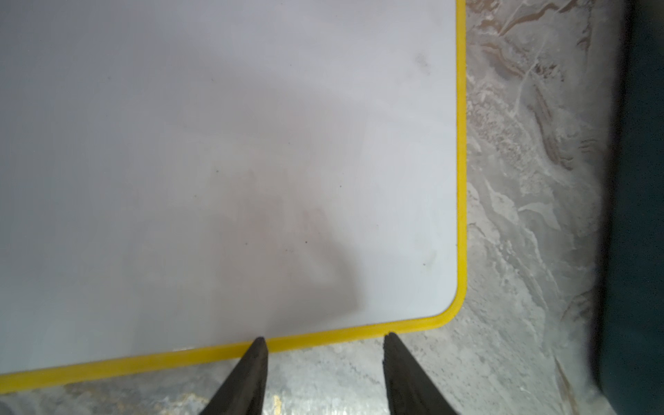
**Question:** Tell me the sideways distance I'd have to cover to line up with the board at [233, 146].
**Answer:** left by 3.9cm

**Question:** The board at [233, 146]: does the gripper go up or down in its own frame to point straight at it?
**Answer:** up

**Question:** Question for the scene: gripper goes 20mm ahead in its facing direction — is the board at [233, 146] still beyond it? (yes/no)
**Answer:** yes

